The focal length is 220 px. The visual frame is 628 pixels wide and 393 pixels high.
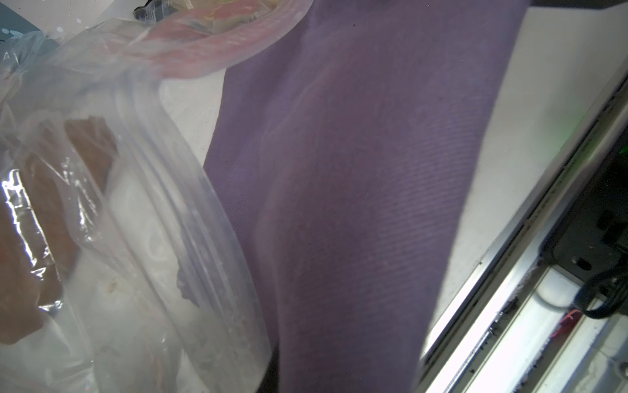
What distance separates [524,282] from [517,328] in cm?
3.2

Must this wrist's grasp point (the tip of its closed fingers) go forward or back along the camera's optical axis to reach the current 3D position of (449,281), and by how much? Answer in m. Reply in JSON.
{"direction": "forward", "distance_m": 0.085}

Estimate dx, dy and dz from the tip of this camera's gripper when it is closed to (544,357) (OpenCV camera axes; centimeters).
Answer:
(16.3, 5.9, 6.0)

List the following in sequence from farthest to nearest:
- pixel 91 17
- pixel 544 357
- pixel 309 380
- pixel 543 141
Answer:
pixel 91 17 > pixel 543 141 > pixel 544 357 > pixel 309 380

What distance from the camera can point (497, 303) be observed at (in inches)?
6.66

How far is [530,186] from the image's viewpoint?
18.4 cm

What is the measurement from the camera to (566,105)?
0.631 feet

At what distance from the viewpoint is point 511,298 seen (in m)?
0.169

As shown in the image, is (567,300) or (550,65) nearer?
(567,300)

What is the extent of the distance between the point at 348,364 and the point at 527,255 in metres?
0.197

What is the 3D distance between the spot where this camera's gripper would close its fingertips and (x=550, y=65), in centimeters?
29.3

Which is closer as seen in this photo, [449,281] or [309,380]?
[309,380]

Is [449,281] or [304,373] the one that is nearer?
[304,373]

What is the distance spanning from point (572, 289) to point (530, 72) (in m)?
0.178

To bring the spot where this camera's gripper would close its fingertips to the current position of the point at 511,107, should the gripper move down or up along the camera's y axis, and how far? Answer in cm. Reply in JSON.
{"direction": "up", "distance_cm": 12.3}

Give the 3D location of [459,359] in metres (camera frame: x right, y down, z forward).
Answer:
(0.110, 0.118, 0.165)

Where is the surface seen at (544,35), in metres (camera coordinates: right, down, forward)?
(0.223, -0.141, 0.212)

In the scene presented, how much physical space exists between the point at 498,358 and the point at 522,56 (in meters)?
0.250

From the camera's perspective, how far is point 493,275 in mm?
175

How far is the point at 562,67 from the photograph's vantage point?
7.90 inches

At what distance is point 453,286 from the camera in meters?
0.179

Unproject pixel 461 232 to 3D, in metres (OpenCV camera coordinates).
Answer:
(0.126, 0.032, 0.186)

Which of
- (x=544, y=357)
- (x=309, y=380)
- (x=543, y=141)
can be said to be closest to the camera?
(x=309, y=380)

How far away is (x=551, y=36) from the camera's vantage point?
0.688 feet

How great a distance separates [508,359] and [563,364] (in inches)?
1.21

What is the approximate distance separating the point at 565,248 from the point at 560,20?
0.207m

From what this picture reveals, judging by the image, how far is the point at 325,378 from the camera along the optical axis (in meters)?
0.062
